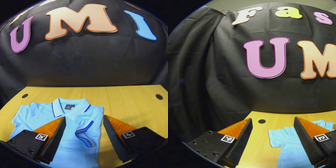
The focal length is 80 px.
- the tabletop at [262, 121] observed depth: 0.507 m
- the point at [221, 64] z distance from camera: 0.647 m
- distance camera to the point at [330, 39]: 0.281 m
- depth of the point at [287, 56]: 0.442 m
